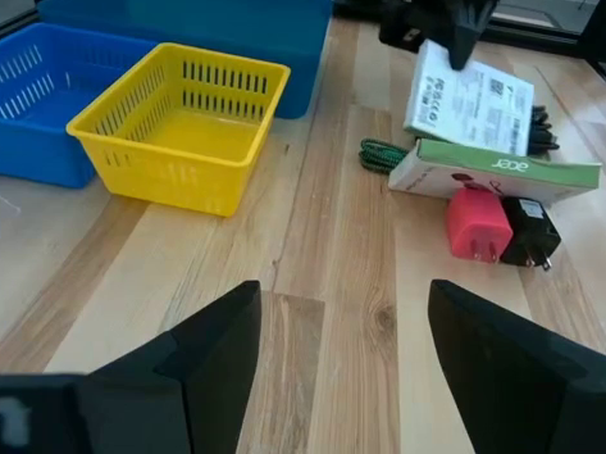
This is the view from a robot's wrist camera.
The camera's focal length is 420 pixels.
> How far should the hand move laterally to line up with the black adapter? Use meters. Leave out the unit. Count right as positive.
0.137
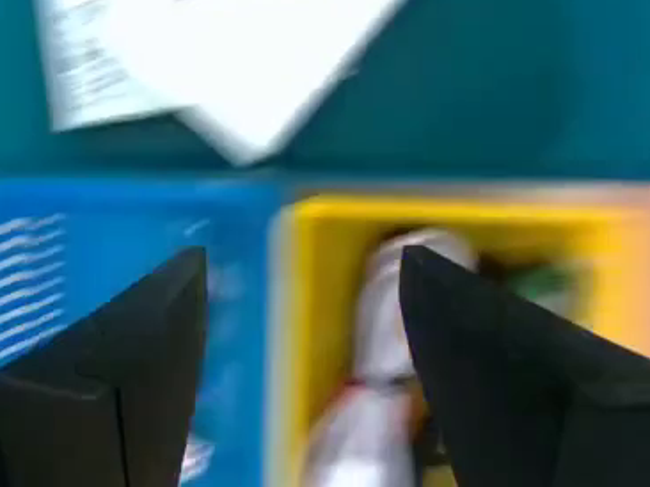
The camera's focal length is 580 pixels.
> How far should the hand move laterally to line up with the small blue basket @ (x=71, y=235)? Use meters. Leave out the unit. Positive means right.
-0.093
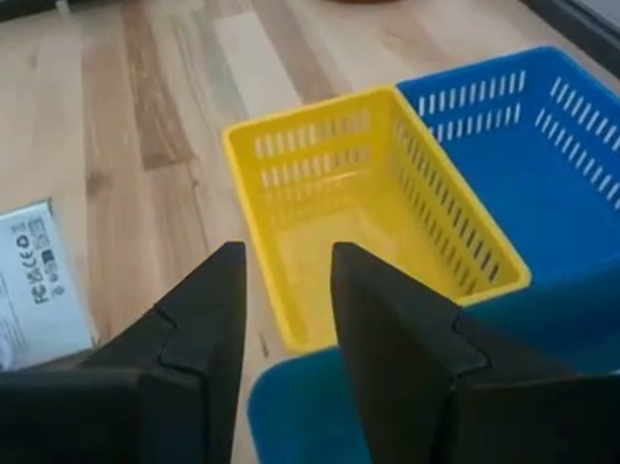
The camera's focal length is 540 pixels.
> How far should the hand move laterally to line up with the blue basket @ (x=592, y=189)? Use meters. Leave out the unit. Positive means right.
0.206
